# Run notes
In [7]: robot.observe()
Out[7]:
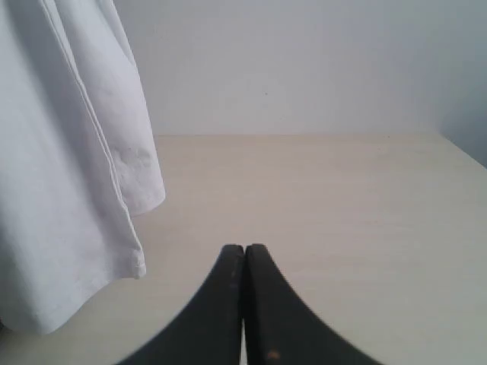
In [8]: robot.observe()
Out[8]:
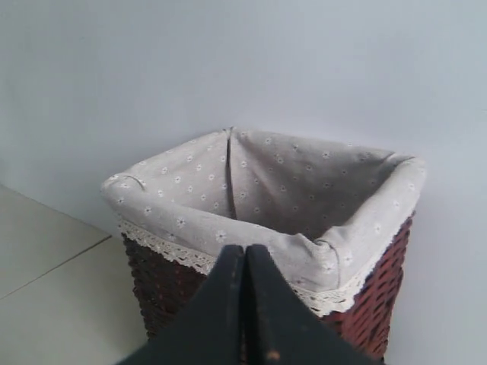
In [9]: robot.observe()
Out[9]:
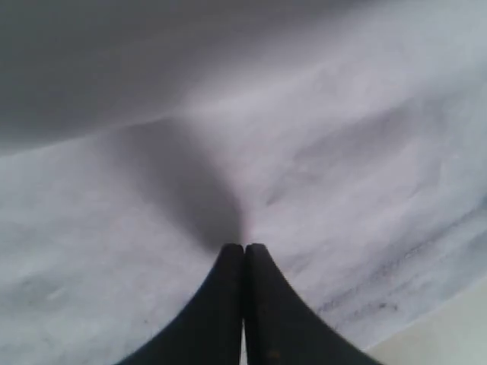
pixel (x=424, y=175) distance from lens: 0.125 m
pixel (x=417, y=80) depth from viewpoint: 0.115 m
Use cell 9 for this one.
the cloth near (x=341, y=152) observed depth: 0.120 m
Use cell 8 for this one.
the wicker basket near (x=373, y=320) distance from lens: 0.382 m
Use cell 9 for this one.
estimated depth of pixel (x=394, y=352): 0.143 m
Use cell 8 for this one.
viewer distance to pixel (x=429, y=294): 0.508 m
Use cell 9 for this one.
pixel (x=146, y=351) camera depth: 0.064 m
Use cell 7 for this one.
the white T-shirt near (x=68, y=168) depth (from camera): 0.267 m
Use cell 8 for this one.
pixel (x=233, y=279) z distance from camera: 0.092 m
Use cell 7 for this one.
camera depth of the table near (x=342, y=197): 0.522 m
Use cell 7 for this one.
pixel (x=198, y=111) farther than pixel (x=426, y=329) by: 0.341 m
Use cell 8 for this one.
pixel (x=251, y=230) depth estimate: 0.306 m
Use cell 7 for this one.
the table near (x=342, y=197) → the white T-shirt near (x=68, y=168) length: 0.368 m
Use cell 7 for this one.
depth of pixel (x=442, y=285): 0.384 m
